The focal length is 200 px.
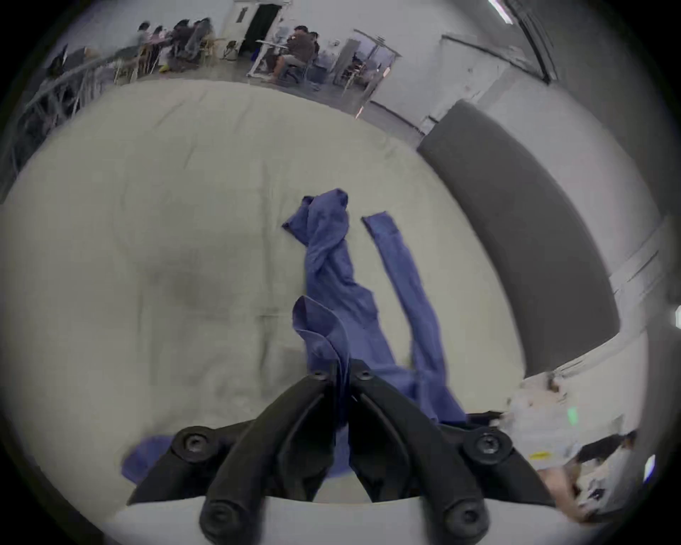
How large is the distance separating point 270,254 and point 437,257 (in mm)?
424

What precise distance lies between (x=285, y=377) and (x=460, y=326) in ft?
1.331

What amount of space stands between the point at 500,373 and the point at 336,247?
1.970 ft

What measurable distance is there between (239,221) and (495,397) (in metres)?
0.712

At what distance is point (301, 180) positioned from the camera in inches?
15.30

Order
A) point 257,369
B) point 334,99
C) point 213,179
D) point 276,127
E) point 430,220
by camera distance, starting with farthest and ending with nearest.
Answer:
point 334,99, point 430,220, point 276,127, point 213,179, point 257,369

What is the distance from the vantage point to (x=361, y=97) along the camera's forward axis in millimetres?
4901

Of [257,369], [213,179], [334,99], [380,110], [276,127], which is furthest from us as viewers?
[380,110]

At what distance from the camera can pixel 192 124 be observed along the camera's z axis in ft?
1.068

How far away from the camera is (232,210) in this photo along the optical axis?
0.278 metres

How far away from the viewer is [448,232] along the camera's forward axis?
25.21 inches

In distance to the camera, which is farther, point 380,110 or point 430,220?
point 380,110

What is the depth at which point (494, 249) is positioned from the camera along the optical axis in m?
0.757

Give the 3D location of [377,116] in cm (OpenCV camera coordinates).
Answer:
(93.5, -398.0, 408.2)

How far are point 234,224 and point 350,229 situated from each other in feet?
0.699

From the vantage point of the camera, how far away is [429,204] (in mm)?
677

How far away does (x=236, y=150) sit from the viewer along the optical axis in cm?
34.5

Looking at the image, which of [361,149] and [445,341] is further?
[361,149]

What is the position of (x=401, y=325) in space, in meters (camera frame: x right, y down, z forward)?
(0.104, 0.090, 0.329)

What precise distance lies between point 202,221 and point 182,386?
0.220 m

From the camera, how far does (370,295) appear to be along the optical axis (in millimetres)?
318

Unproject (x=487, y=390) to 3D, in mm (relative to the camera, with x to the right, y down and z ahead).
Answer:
(373, 299, 368)

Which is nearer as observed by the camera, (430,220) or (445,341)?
(445,341)
